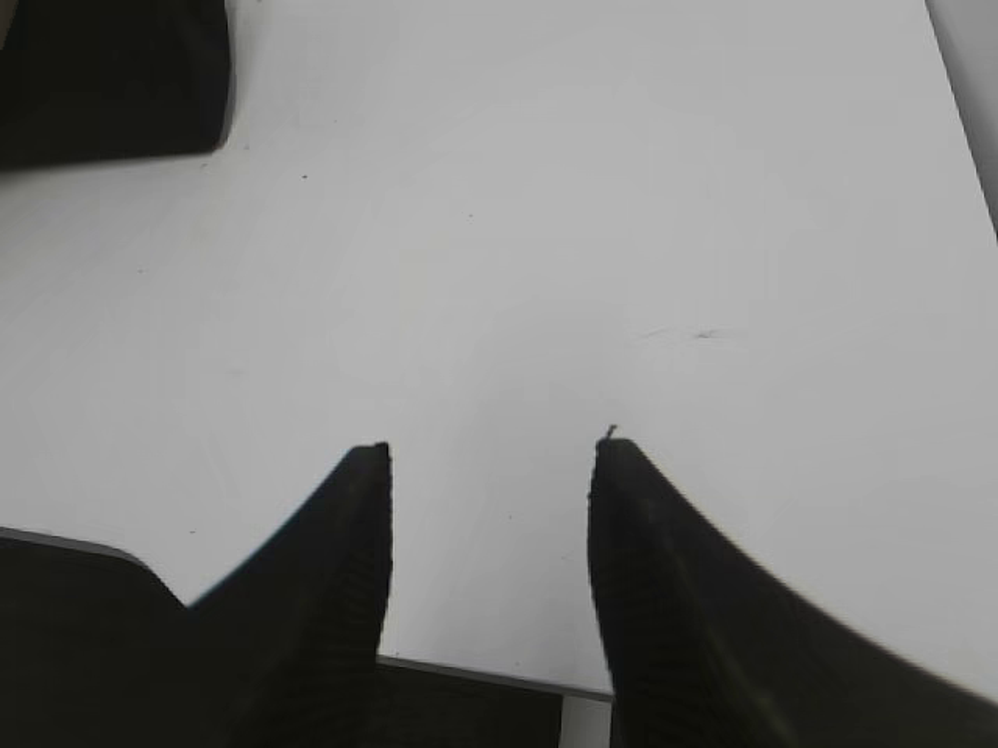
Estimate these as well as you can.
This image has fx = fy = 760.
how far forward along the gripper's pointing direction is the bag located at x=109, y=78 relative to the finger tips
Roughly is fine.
11 inches.
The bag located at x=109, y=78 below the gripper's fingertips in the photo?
No.
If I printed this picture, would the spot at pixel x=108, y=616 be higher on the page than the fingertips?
No.
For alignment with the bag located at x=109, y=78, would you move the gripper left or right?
Left.
